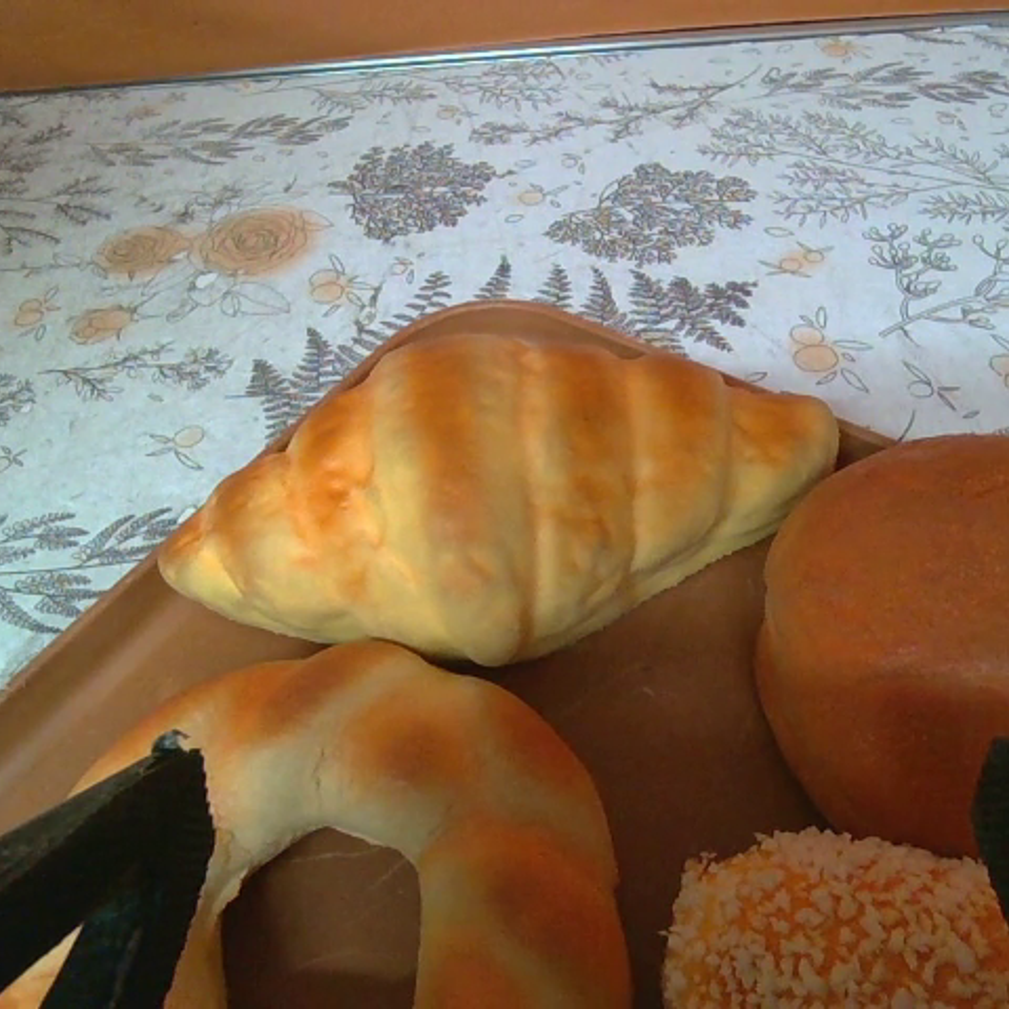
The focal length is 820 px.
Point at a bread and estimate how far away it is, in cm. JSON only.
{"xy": [495, 495], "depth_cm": 14.9}
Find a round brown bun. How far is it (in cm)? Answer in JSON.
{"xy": [976, 587], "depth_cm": 12.8}
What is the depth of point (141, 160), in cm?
31.6
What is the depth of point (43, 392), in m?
0.240
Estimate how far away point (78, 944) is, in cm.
8.2
